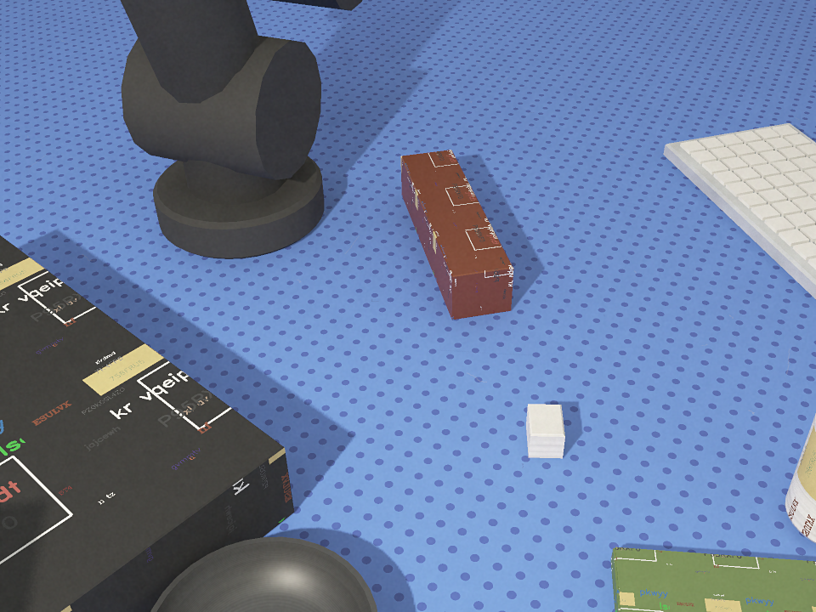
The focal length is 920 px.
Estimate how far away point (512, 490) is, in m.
0.54
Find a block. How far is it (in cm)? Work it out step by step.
Position in the image: (545, 431)
Opposite edges: (545, 405), (545, 457)
Span in the image = 457 - 405 = 52 px
Physical span ≈ 3.2 cm
Distance = focal length × physical span / span in the image = 920 × 3.2 / 52 = 56.6 cm
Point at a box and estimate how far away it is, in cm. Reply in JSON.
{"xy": [456, 235], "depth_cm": 67.8}
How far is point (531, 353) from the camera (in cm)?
63.4
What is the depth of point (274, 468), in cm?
49.6
